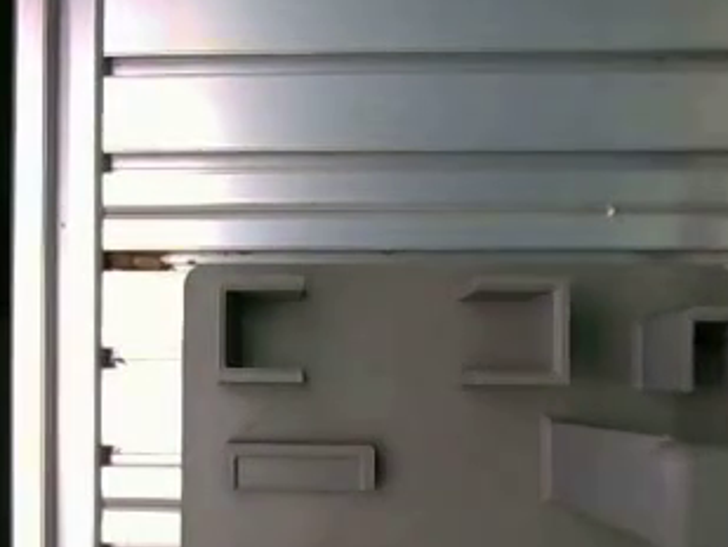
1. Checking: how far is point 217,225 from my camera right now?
approximately 38.0 cm
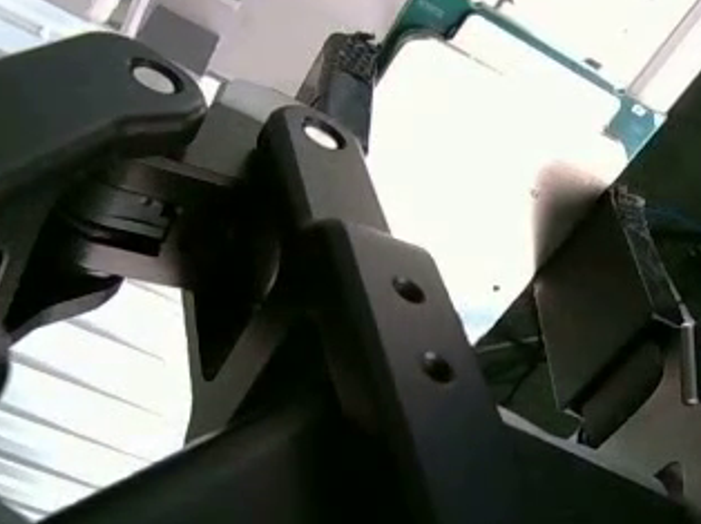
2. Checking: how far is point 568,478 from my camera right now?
approximately 9.1 cm
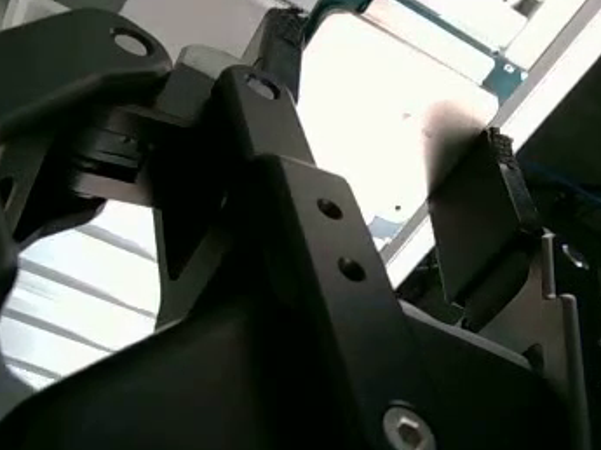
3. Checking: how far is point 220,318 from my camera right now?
approximately 8.0 cm
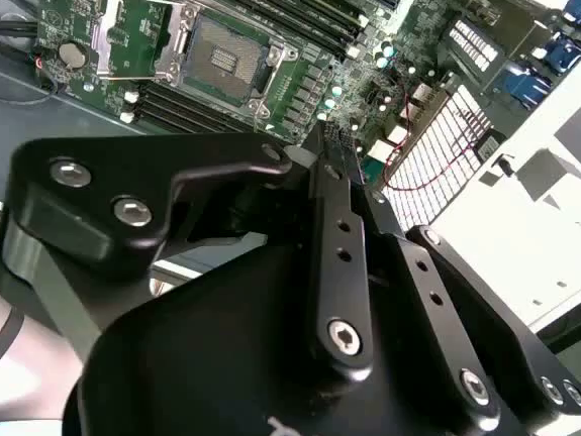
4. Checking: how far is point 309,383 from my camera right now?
approximately 6.7 cm
